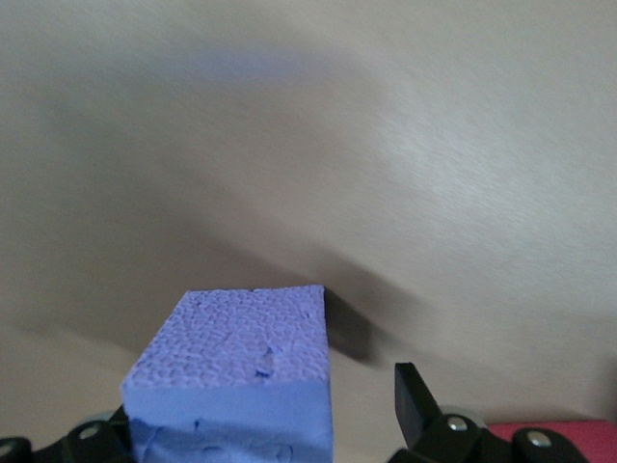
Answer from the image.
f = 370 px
What's the camera depth reading for the purple block? Tell me briefly. Answer: Depth: 10.1 centimetres.
Which way is the purple block from the fingertips, left or right, and how far? Tell me briefly. Answer: 1.2 centimetres left or so.
